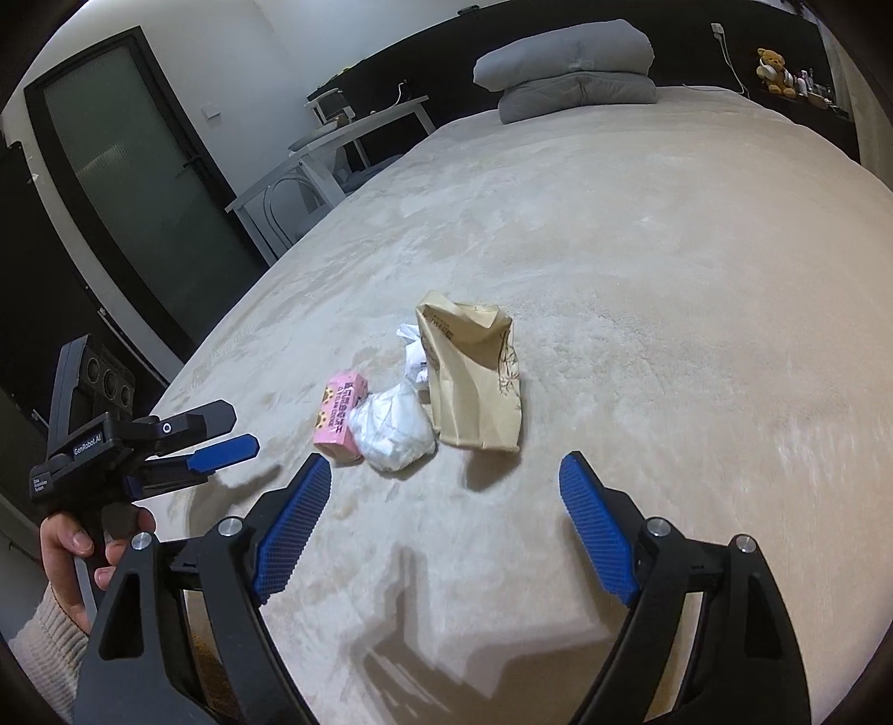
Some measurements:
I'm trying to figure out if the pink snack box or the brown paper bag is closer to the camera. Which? brown paper bag
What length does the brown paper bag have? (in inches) 3.0
